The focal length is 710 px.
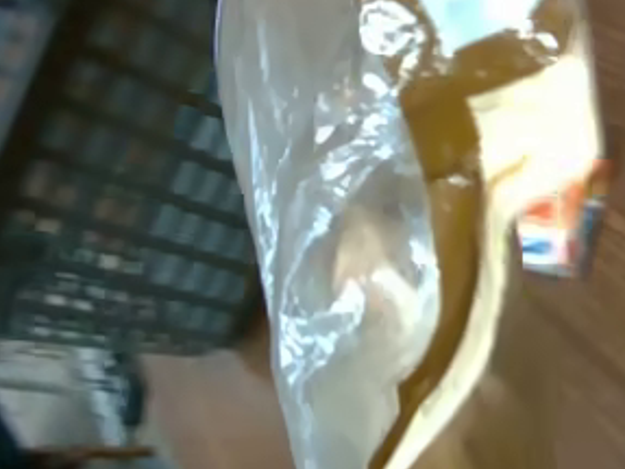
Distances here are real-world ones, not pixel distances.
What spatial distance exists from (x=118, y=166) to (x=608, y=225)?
0.32 m

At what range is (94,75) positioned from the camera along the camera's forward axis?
1.477 feet

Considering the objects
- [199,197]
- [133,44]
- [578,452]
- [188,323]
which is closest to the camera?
[578,452]

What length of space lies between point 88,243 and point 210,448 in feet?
0.79

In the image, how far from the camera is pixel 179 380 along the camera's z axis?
28.59 inches

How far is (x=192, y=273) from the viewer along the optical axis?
1.885ft

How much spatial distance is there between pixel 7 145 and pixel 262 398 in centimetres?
29.1

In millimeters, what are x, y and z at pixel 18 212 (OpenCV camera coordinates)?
(-186, -13, 470)

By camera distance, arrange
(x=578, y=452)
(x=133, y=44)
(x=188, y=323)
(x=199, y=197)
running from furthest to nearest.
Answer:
(x=188, y=323)
(x=199, y=197)
(x=133, y=44)
(x=578, y=452)

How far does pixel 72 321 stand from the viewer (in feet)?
1.77

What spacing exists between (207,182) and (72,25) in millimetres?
150

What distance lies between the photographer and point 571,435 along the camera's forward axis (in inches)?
14.75

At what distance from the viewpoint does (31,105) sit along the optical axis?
43.9 centimetres

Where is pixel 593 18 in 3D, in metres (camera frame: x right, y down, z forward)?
(0.188, -0.144, 0.462)

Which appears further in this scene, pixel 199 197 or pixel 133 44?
pixel 199 197

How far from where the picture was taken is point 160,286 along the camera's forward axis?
1.852ft

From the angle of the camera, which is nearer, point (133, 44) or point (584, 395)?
point (584, 395)

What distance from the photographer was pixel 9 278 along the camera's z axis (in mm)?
492

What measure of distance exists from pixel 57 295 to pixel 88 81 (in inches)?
6.30

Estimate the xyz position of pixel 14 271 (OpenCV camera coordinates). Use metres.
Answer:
(-0.198, 0.026, 0.490)

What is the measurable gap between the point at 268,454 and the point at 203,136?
0.853 feet

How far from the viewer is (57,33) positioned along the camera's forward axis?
1.396 ft
